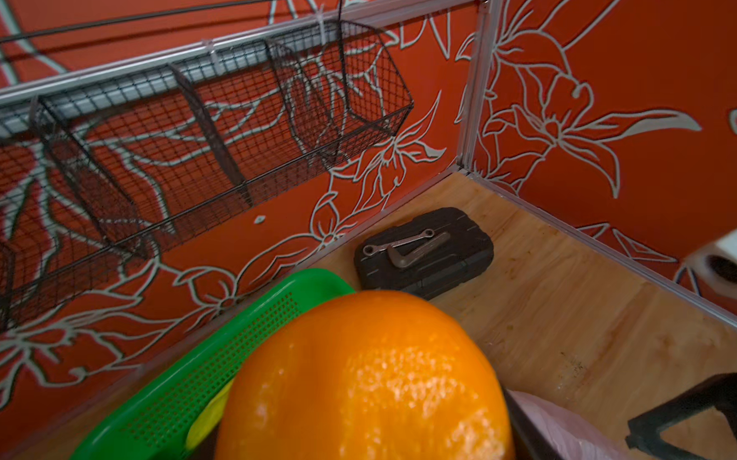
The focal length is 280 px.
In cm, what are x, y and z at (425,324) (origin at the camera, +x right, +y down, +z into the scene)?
(1.4, 2.1, 6.8)

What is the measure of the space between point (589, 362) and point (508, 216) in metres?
0.304

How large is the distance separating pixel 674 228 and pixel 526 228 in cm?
24.5

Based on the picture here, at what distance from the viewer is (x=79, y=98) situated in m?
0.274

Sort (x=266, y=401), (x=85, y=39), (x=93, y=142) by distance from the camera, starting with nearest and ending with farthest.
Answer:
1. (x=266, y=401)
2. (x=85, y=39)
3. (x=93, y=142)

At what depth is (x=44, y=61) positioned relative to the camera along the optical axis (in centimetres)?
26.2

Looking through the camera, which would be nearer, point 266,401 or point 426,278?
point 266,401

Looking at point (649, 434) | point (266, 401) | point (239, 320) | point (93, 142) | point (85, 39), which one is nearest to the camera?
point (266, 401)

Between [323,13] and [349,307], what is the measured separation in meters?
0.427

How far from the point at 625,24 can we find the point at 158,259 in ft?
2.688

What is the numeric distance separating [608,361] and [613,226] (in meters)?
0.301

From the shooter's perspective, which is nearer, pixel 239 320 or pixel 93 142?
pixel 93 142

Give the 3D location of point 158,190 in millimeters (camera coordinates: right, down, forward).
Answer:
(-287, -52, 385)

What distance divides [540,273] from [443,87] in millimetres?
426

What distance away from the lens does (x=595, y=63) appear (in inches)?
18.95

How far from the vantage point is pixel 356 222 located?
0.677 meters

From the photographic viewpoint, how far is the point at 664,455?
0.180 metres

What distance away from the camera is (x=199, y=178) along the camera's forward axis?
40.9 centimetres

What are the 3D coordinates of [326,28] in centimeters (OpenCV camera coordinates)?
(-5.7, -25.9, 37.0)

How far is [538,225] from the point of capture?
0.618 meters

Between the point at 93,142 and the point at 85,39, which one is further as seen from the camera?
the point at 93,142

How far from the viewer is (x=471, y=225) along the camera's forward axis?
54.4 cm

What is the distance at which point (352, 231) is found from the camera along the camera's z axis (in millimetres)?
675
